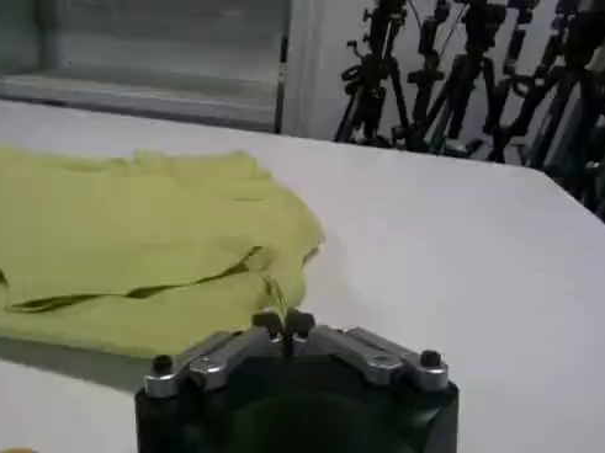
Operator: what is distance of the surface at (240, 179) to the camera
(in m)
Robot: 0.476 m
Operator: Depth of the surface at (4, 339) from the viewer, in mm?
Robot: 224 mm
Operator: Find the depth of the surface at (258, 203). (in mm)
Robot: 413 mm
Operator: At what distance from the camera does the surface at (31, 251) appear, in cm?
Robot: 29.8 cm
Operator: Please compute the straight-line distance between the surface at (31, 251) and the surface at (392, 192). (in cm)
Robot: 37.5 cm
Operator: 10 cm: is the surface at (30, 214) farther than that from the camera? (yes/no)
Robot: yes
